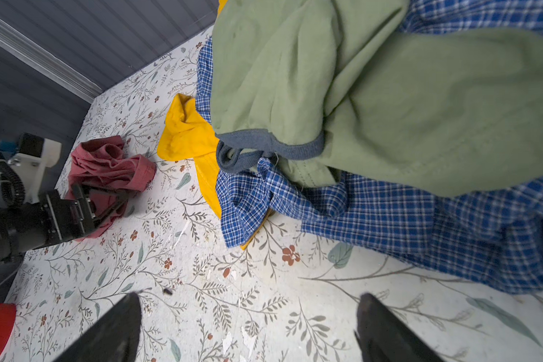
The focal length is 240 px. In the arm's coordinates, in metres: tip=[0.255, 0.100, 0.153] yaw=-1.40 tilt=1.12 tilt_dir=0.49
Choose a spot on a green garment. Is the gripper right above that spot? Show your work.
Green garment: at (458, 113)
Going straight down, the gripper lands at: (342, 317)
Gap right in the picture ≈ 0.096 m
Gap up in the picture ≈ 0.074 m
Picture right, in the arm's axes = (cos(yaw), sin(yaw)) = (cos(-1.40), sin(-1.40)) = (0.170, -0.985)
Picture up, in the arm's axes = (-sin(yaw), cos(yaw)) = (0.985, 0.170)
Move = gap right · picture right + gap up · picture up = 0.096 · (0.170, -0.985) + 0.074 · (0.985, 0.170) = (0.089, -0.082) m
Goal = tip + move = (0.255, 0.100) + (0.089, -0.082) = (0.344, 0.018) m
Length of the move = √(0.089² + (-0.082)²) = 0.121 m
Lined up (within 0.02 m)? 0.121 ≥ 0.02, so no
